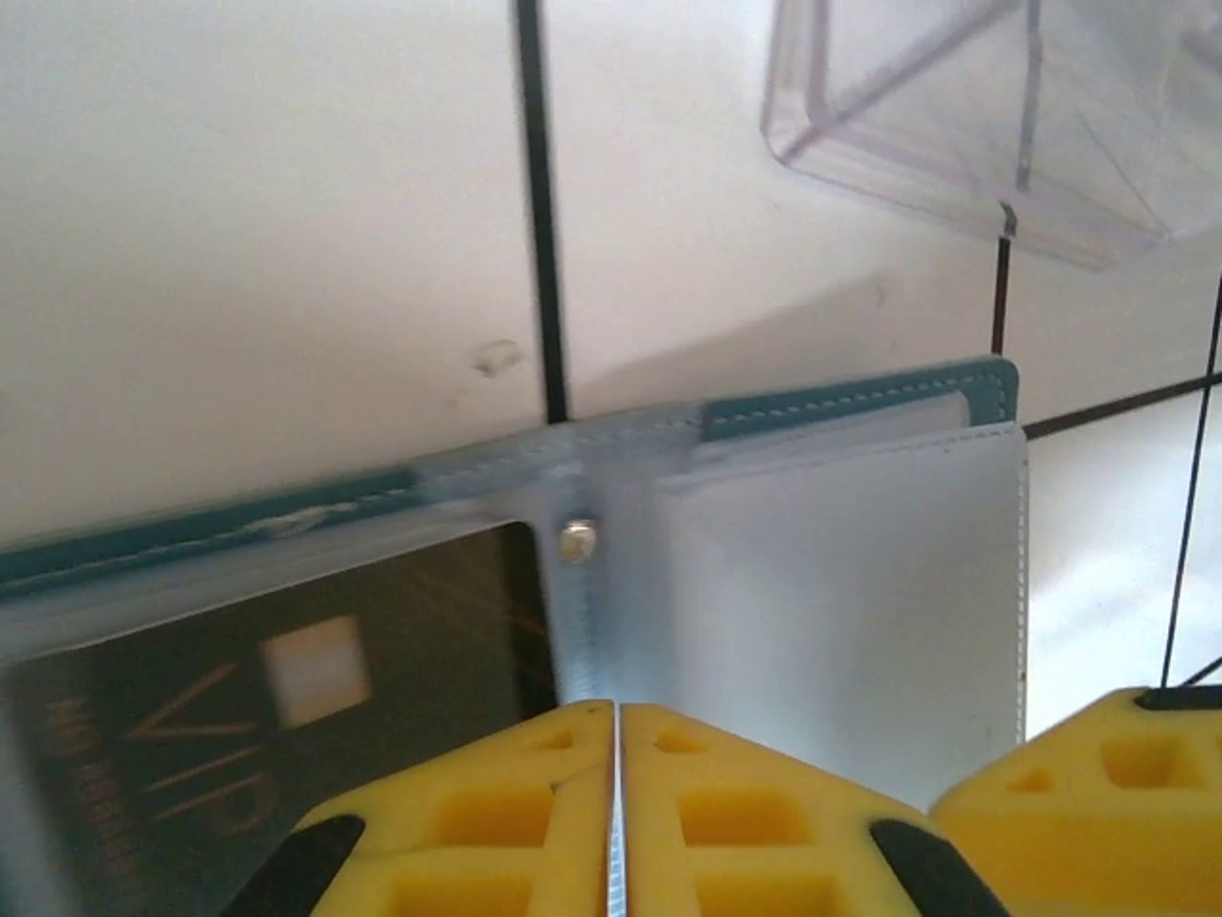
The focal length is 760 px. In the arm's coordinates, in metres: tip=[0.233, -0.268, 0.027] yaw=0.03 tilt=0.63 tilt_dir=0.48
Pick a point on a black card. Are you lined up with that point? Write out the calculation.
Black card: pixel (268, 705)
Where the gripper would land, going straight down: (579, 705)
Gap right in the picture ~ -0.038 m
Gap up in the picture ~ 0.011 m
Picture right, in the arm's axes = (cos(yaw), sin(yaw)) = (cos(0.03), sin(0.03)) = (1.000, 0.030)
Picture up, in the arm's axes = (-sin(yaw), cos(yaw)) = (-0.030, 1.000)
Move = gap right * picture right + gap up * picture up = -0.038 * (1.000, 0.030) + 0.011 * (-0.030, 1.000) = (-0.038, 0.010) m
Goal = tip + move = (0.233, -0.268) + (-0.038, 0.010) = (0.195, -0.258) m
Length of the move = sqrt((-0.038)**2 + 0.010**2) = 0.039 m
Lined up (within 0.02 m)? 0.039 >= 0.02, so no
